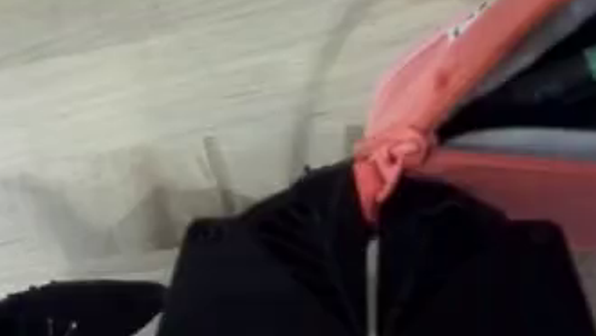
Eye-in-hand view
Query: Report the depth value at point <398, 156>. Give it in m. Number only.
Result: 0.177
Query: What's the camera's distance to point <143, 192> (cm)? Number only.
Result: 29.9
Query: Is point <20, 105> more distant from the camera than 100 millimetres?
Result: yes
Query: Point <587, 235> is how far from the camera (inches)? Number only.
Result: 7.8
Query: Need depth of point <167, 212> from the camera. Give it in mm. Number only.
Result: 296
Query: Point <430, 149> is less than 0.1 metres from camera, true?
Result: no
